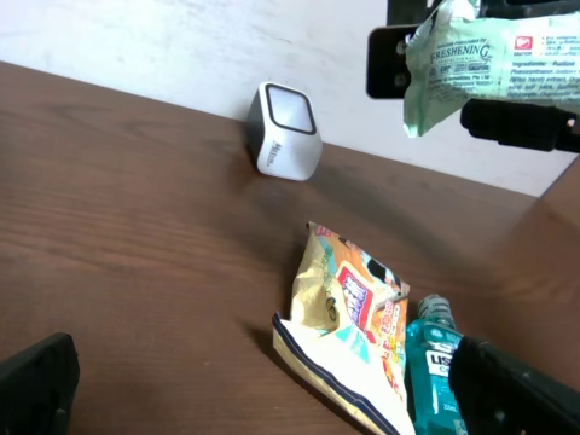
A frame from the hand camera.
- Work out how far the spot at (274, 83) is from the camera's viewpoint.
A: 1140 millimetres
B: 2326 millimetres
C: 274 millimetres
D: 559 millimetres
- D
- The spot at (274, 83) and the spot at (421, 250): distance?
A: 1055 millimetres
B: 309 millimetres
C: 571 millimetres
- B
- Camera-to-spot at (421, 250) range?
A: 288 millimetres
B: 150 millimetres
C: 79 millimetres
D: 549 millimetres
- D
